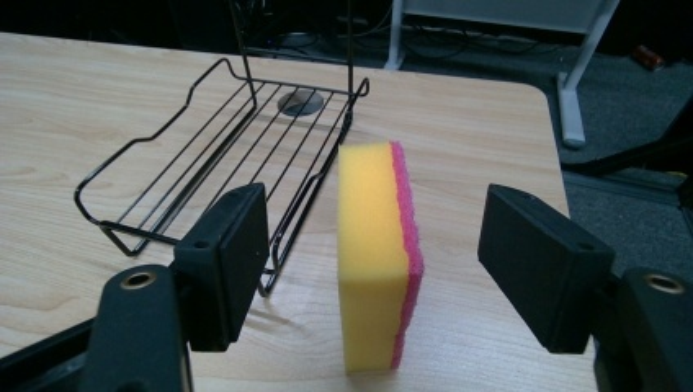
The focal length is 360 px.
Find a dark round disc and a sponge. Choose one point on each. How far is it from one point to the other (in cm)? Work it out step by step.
Dark round disc: at (301, 102), depth ≈ 37.9 cm
Sponge: at (373, 252), depth ≈ 12.3 cm
Gap in the image plane ≈ 13.2 cm
Depth gap = 37.9 − 12.3 = 25.6 cm
Total distance = √(gap in the image plane² + depth gap²) = √(13.2² + 25.6²) = 28.8 cm
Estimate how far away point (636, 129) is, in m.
1.34
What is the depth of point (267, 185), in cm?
30.2
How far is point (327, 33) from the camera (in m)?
1.77
